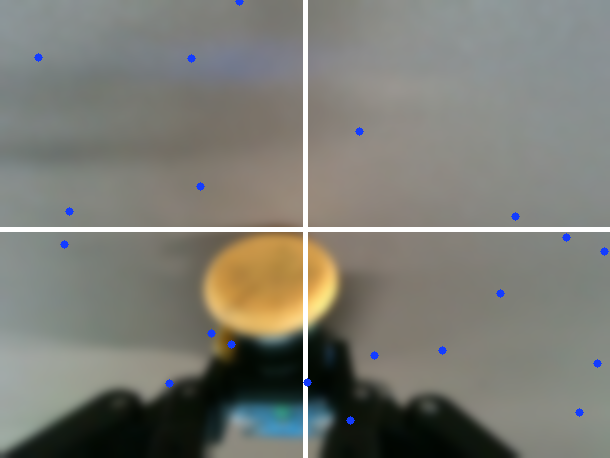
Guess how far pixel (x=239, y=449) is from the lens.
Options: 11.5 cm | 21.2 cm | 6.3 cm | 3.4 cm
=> 21.2 cm
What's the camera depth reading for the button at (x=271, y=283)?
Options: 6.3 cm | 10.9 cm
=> 10.9 cm
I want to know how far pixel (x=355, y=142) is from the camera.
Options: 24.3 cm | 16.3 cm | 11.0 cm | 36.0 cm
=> 11.0 cm
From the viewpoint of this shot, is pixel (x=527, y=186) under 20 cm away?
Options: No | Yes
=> Yes
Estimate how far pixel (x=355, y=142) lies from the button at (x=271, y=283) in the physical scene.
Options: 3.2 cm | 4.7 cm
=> 4.7 cm
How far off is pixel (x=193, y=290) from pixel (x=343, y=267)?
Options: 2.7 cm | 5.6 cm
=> 5.6 cm
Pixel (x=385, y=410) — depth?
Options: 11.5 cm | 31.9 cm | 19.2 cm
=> 11.5 cm
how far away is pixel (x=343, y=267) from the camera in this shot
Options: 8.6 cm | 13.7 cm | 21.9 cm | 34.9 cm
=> 13.7 cm
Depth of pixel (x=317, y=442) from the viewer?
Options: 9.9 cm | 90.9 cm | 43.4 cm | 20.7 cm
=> 20.7 cm
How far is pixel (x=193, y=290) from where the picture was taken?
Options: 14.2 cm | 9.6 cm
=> 14.2 cm
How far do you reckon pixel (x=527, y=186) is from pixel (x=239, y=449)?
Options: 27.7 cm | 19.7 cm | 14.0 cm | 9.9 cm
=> 19.7 cm
